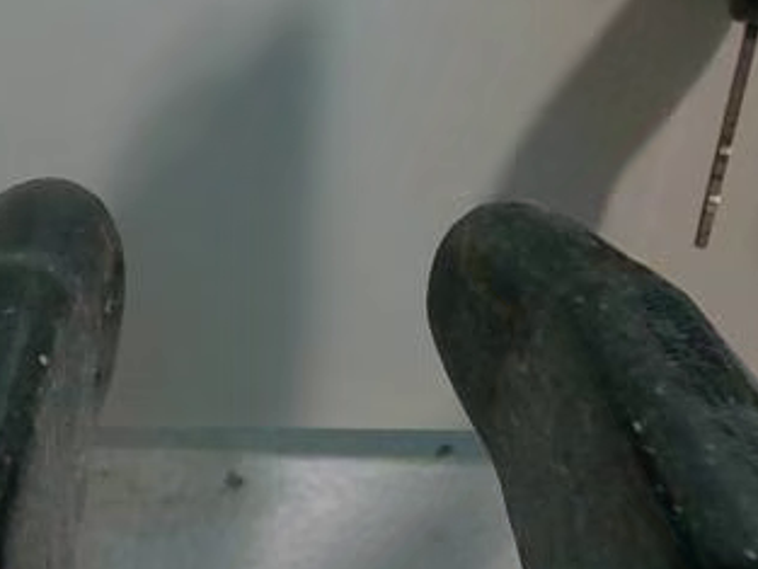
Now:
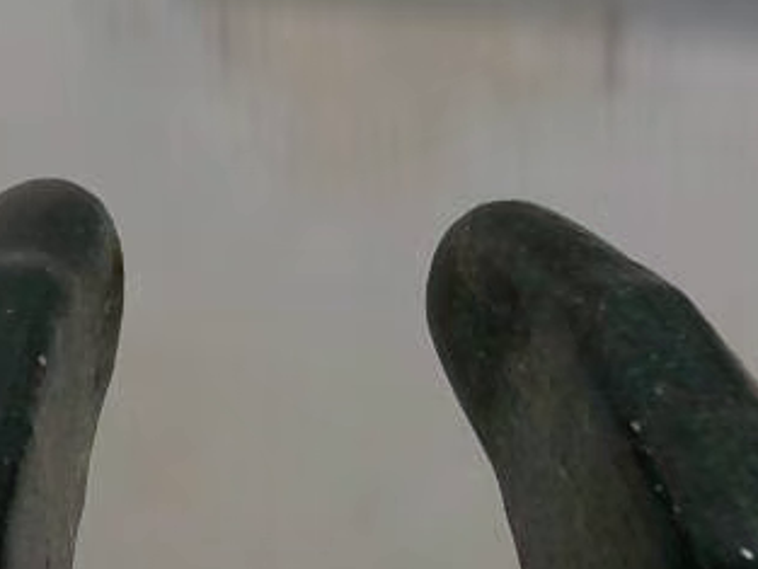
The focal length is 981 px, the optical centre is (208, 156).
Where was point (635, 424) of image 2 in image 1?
on the gripper
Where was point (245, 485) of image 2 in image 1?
out of view
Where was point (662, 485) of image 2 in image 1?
on the gripper
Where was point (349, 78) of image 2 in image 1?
hidden
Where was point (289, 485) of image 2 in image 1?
out of view
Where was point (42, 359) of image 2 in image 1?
on the gripper
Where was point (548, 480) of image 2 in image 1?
on the gripper
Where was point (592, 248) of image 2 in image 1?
on the gripper
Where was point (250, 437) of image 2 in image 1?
out of view
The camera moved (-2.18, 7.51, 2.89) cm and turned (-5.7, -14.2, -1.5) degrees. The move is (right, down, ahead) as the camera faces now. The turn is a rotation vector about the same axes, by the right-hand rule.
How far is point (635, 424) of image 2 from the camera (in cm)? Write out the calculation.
Match in image 1: it moves with the camera, so can't triangulate
Estimated depth ≈ 6.4 cm
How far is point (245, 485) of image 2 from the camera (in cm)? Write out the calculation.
Match in image 1: out of view, so can't triangulate
Estimated depth ≈ 27.0 cm
